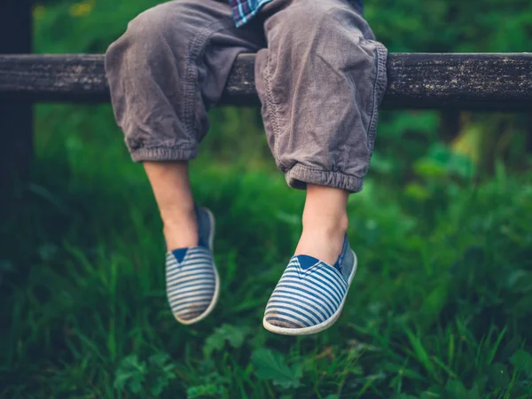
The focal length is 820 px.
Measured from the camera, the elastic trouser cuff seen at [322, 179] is 32.5 in away.
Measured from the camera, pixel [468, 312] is 39.0 in away.
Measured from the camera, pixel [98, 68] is 36.9 in away.
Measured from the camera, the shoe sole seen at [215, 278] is 36.9 in away.
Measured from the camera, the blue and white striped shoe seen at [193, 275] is 36.2 in away.
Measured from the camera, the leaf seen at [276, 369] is 34.6 in away.
